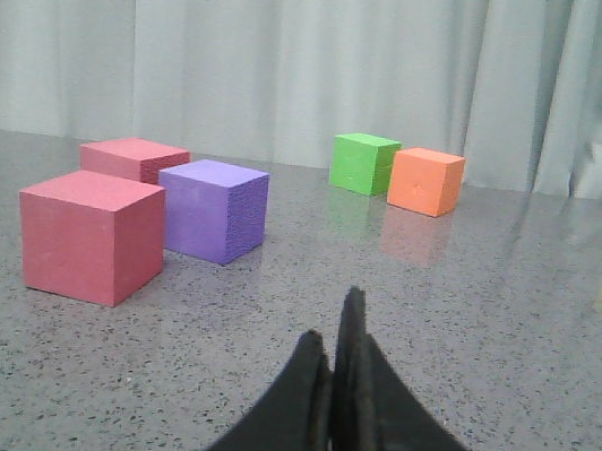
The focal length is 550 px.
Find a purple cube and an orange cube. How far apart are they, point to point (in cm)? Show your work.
Purple cube: at (214, 198), depth ~ 39.6 cm
Orange cube: at (426, 181), depth ~ 59.8 cm
Offset across the image ~ 18.5 cm
Depth offset = 59.8 - 39.6 = 20.2 cm
Total distance = sqrt(offset across the image**2 + depth offset**2) = sqrt(18.5**2 + 20.2**2) = 27.4 cm
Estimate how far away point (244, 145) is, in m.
0.750
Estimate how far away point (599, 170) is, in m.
0.786
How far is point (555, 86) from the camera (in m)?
0.739
